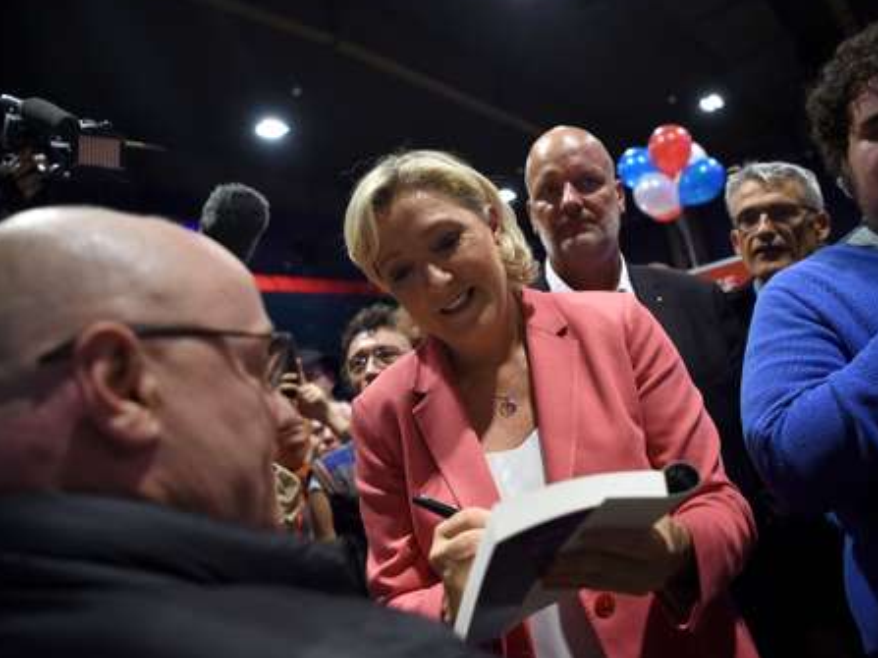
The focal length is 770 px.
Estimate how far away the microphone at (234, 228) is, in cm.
185.4
